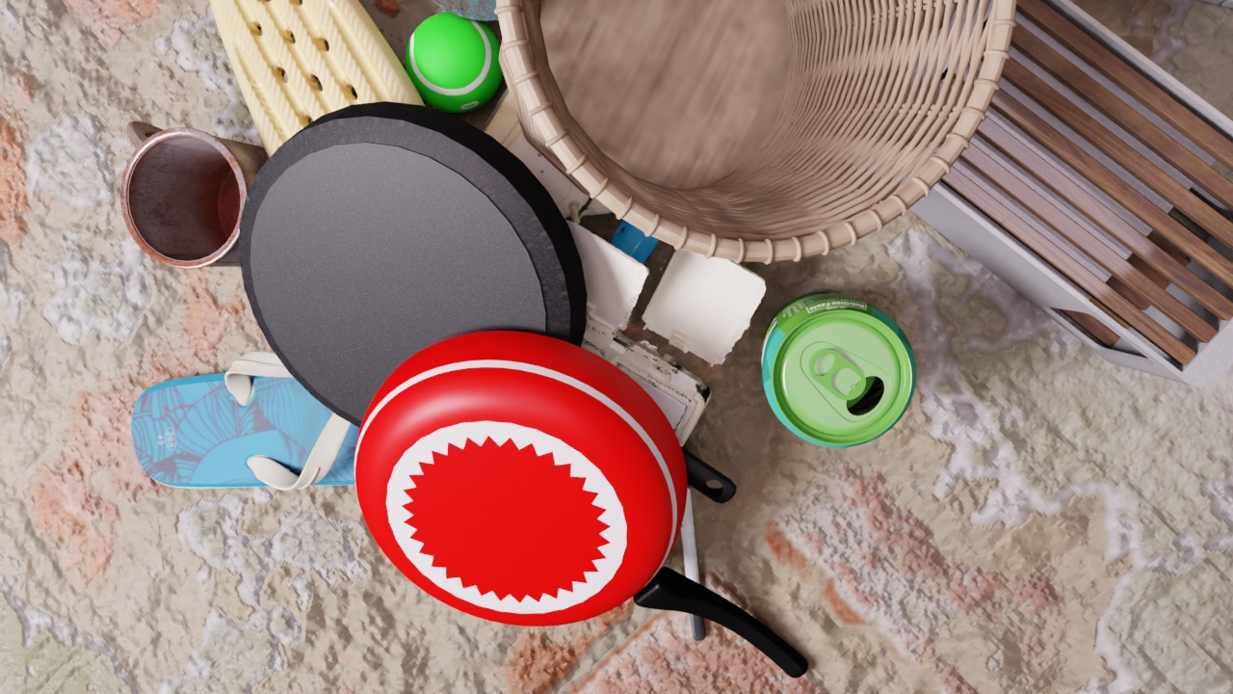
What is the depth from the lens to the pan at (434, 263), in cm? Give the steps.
Edges: (252, 313), (557, 206)
Real span across the line of sight ≈ 20.1 cm
Span in the image = √((557 - 252)² + (313 - 206)²) = 323 px
Focal length ≈ 880 px
Distance = focal length · real span / span in the image = 880 · 20.1 / 323 = 54.8 cm
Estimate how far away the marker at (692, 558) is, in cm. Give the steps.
Edges: (686, 496), (702, 638)
Real span across the line of sight ≈ 10.3 cm
Span in the image = √((702 - 686)² + (638 - 496)²) = 143 px
Distance = focal length · real span / span in the image = 880 · 10.3 / 143 = 63.4 cm
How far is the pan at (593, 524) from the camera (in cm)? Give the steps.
Edges: (377, 394), (806, 669)
Real span across the line of sight ≈ 32.7 cm
Span in the image = √((806 - 377)² + (669 - 394)²) = 510 px
Distance = focal length · real span / span in the image = 880 · 32.7 / 510 = 56.4 cm
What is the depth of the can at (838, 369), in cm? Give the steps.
Edges: (838, 292), (838, 448)
Real span across the line of sight ≈ 9.4 cm
Span in the image = 448 - 292 = 156 px
Distance = focal length · real span / span in the image = 880 · 9.4 / 156 = 53.0 cm
